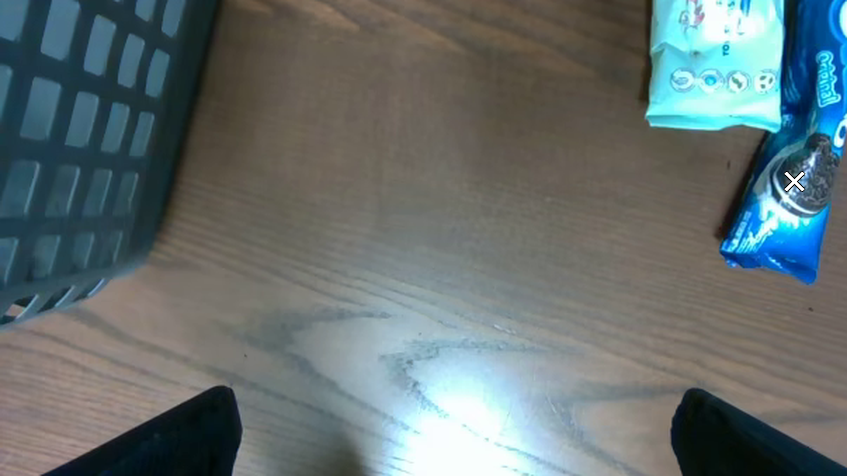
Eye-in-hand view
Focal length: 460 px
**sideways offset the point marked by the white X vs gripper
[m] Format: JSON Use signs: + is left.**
{"left_m": -0.195}

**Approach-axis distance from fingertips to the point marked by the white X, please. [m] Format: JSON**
{"result_m": 0.177}

